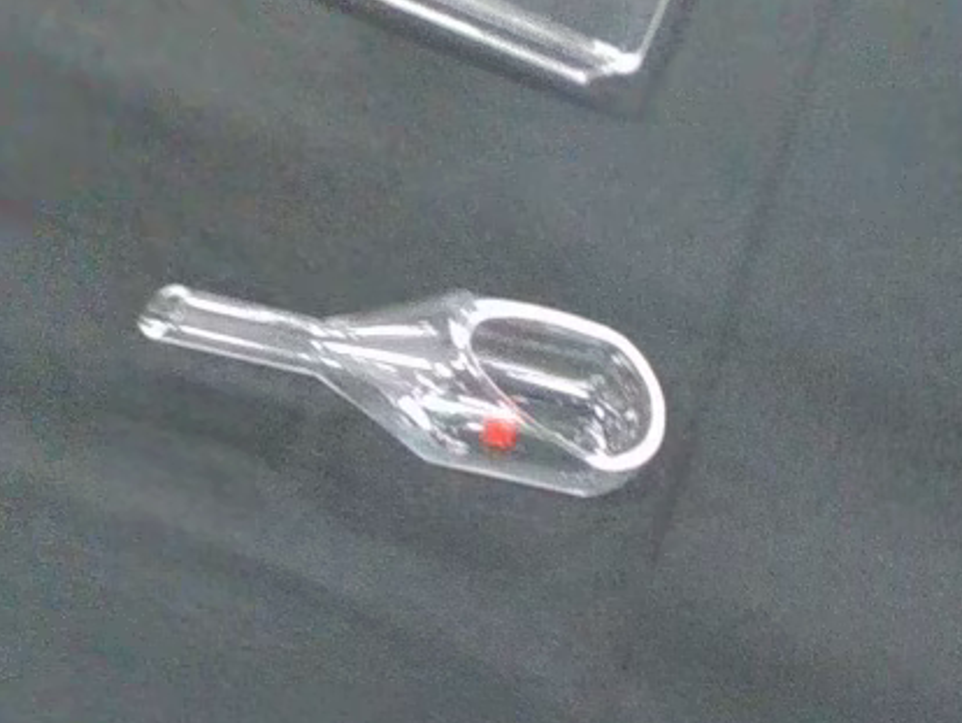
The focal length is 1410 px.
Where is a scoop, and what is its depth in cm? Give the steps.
Position in the image: (530, 394)
Opposite edges: (146, 311), (664, 424)
Apparent span = √((664 − 146)² + (424 − 311)²) = 530 px
Physical span ≈ 11.0 cm
Depth = focal length × physical span / apparent span = 1410 × 11.0 / 530 = 29.3 cm
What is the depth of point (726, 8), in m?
0.384
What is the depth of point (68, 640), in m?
0.263
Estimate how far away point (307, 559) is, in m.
0.281
